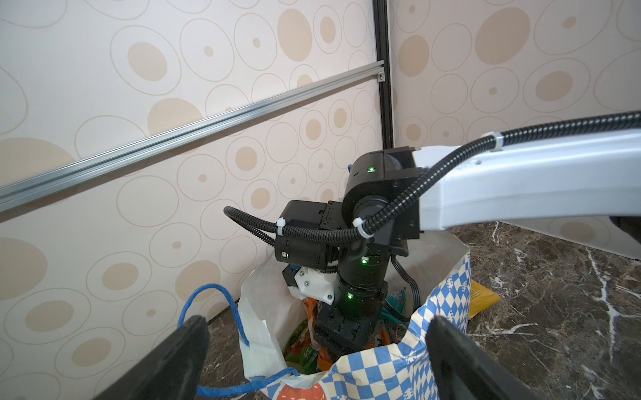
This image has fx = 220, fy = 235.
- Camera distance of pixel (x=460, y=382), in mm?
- 76 millimeters
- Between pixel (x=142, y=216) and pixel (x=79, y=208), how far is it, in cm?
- 9.1 centimeters
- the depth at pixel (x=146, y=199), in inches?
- 18.2 inches
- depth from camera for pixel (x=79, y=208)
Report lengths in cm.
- 40.1 centimeters
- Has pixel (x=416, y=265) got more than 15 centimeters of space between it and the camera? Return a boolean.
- true
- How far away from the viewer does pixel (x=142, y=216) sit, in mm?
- 464 millimeters
